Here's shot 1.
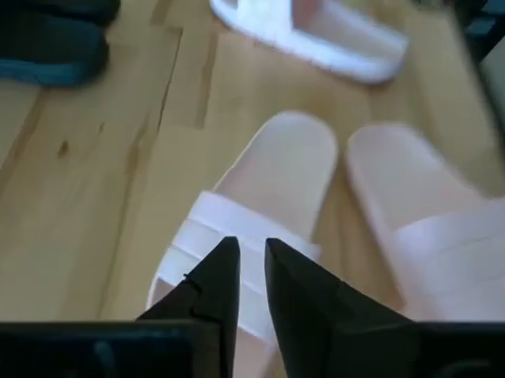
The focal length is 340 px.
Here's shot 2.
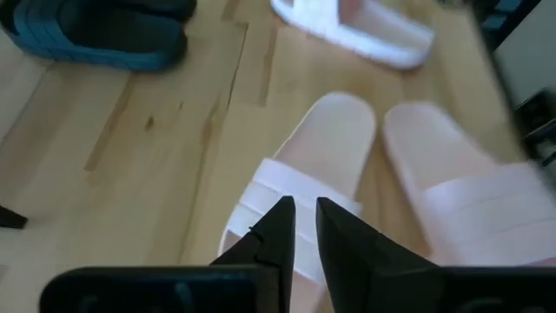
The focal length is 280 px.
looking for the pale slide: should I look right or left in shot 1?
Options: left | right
right
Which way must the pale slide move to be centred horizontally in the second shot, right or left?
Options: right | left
left
